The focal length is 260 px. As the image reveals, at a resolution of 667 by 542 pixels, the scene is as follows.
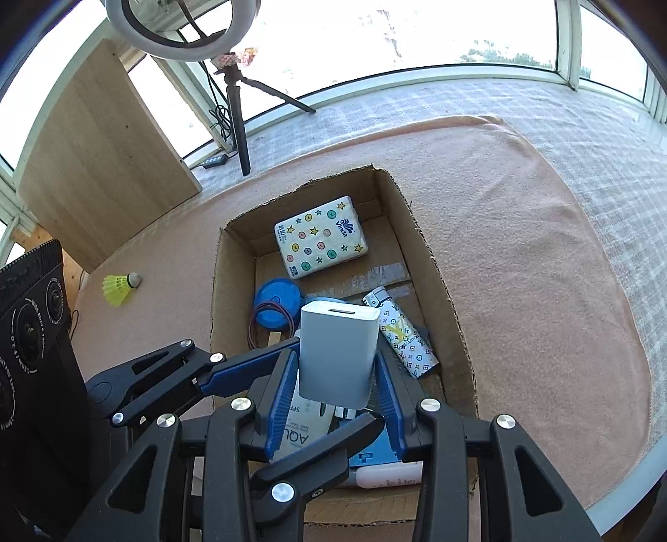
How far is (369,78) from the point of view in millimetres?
402

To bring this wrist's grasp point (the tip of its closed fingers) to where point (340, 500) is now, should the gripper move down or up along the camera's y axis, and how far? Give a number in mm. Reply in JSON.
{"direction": "down", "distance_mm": 118}

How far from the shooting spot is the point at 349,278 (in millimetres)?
236

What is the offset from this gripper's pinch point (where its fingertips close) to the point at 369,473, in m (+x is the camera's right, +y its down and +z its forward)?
(0.023, 0.093, 0.017)

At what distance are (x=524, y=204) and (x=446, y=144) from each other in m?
0.134

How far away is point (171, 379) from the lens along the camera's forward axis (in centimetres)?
10.3

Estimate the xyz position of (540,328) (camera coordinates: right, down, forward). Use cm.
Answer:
(17.7, 3.4, 16.7)

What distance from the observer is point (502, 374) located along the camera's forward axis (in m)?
0.165

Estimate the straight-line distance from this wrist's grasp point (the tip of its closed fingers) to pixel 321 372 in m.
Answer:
0.017

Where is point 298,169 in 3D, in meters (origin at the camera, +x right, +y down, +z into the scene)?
(-0.053, -0.172, 0.342)

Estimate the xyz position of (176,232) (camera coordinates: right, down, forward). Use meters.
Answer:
(-0.283, -0.101, 0.389)

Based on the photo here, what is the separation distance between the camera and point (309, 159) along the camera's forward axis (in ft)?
1.132

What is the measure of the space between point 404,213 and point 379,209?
6.2cm

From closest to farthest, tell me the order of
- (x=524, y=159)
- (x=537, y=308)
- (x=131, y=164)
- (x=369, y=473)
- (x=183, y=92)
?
(x=369, y=473), (x=537, y=308), (x=524, y=159), (x=183, y=92), (x=131, y=164)

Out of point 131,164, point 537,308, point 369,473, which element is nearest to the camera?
point 369,473

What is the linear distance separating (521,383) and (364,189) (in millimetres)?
221

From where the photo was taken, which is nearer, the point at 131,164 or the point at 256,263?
the point at 256,263

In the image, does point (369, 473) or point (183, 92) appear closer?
point (369, 473)

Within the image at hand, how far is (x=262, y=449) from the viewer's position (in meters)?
0.063

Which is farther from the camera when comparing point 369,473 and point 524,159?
point 524,159

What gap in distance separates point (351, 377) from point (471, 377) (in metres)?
0.068

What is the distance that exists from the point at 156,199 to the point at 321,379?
519 millimetres

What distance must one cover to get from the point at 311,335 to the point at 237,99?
40.8 centimetres

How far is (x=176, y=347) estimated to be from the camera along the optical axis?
0.118 metres

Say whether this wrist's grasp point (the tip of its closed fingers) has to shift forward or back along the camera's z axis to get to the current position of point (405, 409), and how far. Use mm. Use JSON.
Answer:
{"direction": "back", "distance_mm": 54}

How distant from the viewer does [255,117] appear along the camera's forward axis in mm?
453

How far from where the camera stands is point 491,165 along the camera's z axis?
24.7 cm
